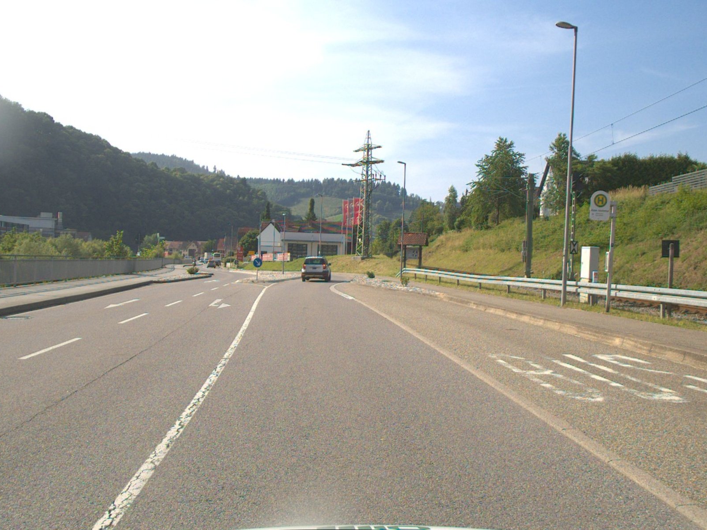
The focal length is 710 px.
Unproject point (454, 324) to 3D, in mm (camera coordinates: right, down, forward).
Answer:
(2281, 1287, 16267)

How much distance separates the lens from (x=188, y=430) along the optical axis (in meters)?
6.32

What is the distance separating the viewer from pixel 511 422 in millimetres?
6842

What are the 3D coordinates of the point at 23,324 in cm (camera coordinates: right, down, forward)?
(-721, 125, 1540)

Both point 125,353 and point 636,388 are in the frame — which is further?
point 125,353

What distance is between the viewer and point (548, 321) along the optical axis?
55.2 ft

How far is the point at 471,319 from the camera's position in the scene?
17.5 meters

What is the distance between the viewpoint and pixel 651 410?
24.1ft

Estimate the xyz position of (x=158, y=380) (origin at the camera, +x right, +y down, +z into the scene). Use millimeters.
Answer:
(-2393, 1356, 8690)

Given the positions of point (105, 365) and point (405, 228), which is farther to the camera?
point (405, 228)

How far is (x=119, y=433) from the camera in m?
6.24

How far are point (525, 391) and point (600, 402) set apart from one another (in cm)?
82

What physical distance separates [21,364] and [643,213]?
154 ft

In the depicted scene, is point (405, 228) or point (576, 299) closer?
point (576, 299)

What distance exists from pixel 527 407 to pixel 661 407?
4.44ft

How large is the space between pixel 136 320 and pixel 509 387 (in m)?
10.6

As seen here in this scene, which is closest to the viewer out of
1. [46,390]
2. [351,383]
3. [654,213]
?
[46,390]

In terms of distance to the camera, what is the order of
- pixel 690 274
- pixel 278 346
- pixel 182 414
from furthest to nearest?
pixel 690 274 > pixel 278 346 > pixel 182 414

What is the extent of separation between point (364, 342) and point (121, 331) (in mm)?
5058

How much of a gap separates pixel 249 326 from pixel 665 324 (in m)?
8.75

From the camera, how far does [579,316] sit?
16606 mm

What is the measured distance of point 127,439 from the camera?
236 inches

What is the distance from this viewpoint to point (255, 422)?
6719mm
